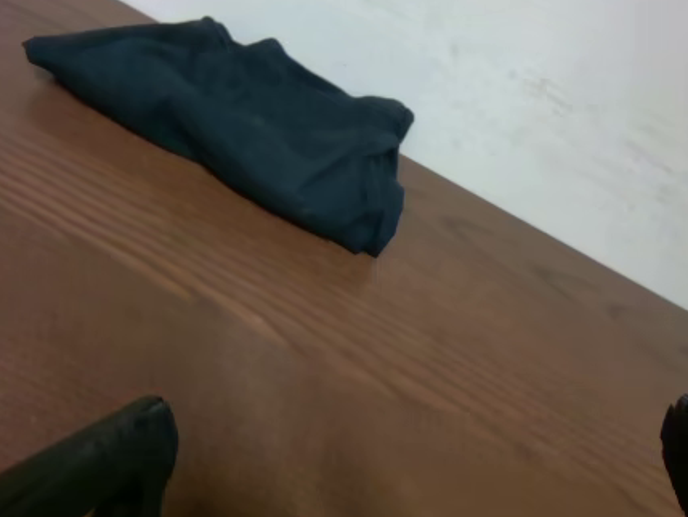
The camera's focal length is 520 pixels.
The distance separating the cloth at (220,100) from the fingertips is 14.5 inches.
